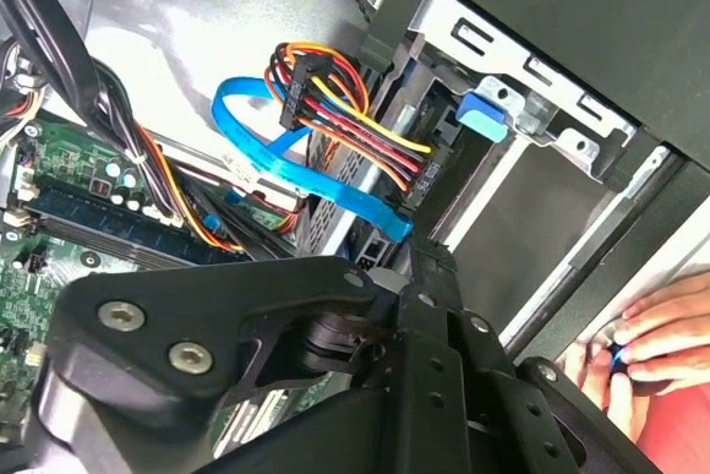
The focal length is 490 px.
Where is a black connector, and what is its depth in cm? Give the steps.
Position in the image: (309, 66)
Edges: (286, 127), (317, 55)
Span in the image = √((317 - 286)² + (127 - 55)²) = 78 px
Real span ≈ 2.5 cm
Distance = focal length · real span / span in the image = 490 · 2.5 / 78 = 15.7 cm
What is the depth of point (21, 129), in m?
0.265
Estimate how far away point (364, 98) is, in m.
0.205
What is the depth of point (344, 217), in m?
0.184
